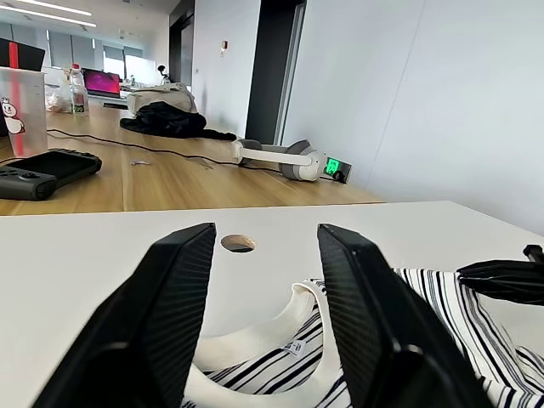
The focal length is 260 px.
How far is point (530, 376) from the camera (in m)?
0.217
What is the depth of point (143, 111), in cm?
118.8
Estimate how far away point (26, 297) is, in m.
0.216
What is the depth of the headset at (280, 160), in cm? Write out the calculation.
Actual size ≈ 28.0 cm
Endpoints: (235, 160), (325, 160)
Size in pixels = 325 - 235 = 90 px
Distance = focal length · actual size / size in pixels = 260 · 28.0 / 90 = 80.9 cm
